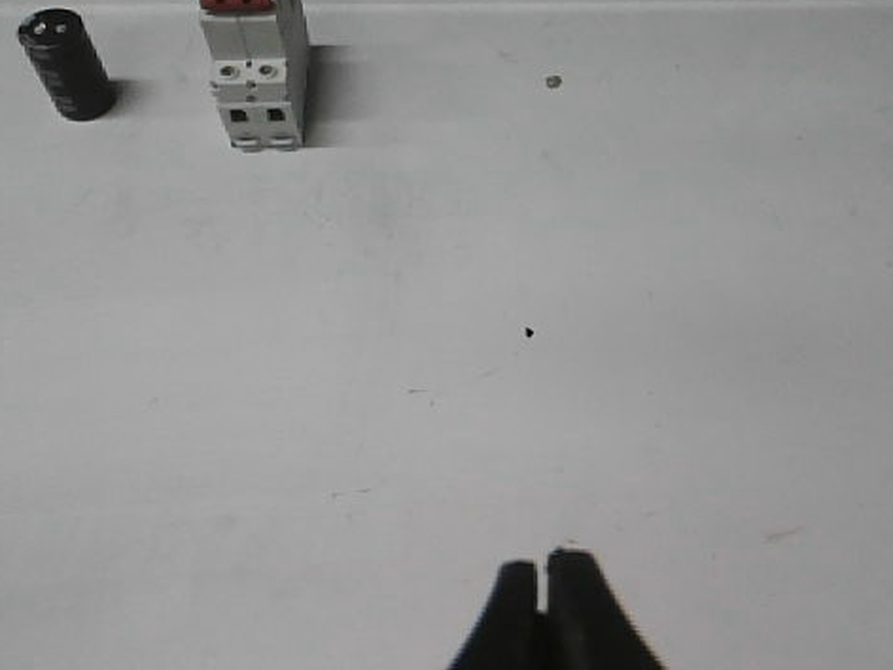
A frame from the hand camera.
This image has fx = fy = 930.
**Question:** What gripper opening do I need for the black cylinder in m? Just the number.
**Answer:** 0.029

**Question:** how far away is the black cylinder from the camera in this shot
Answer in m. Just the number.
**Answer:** 0.450

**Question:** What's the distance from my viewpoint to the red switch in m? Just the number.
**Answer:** 0.440

